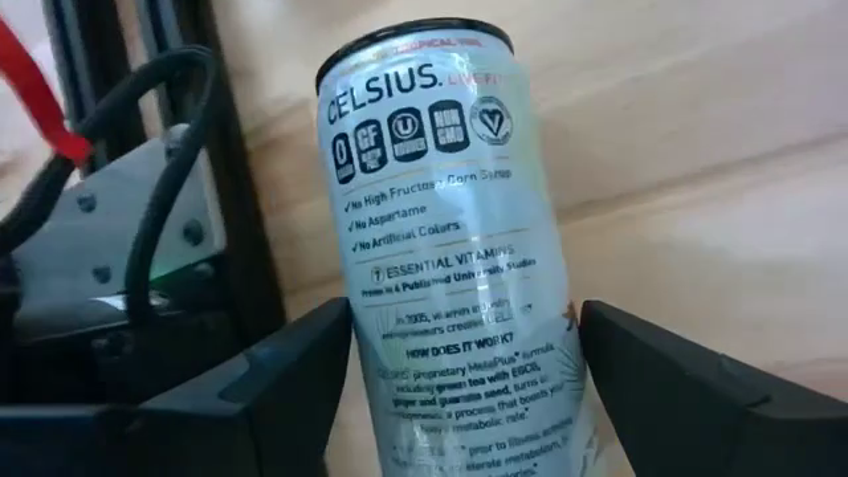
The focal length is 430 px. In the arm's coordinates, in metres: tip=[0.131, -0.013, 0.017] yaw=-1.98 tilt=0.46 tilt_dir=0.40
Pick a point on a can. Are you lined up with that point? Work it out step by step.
Can: pixel (452, 249)
Going straight down, the gripper lands at: (467, 317)
Error right in the image ~ 0.003 m
Error up in the image ~ 0.018 m
Image right, in the arm's axes = (cos(yaw), sin(yaw)) = (cos(-1.98), sin(-1.98)) = (-0.398, -0.917)
Image up, in the arm's axes = (-sin(yaw), cos(yaw)) = (0.917, -0.398)
Move = error right * image right + error up * image up = 0.003 * (-0.398, -0.917) + 0.018 * (0.917, -0.398) = (0.015, -0.010) m
New position = tip + move = (0.131, -0.013) + (0.015, -0.010) = (0.146, -0.023) m
Length of the move = sqrt(0.015**2 + (-0.010)**2) = 0.018 m
Lined up (within 0.02 m)? 0.018 < 0.02, so yes
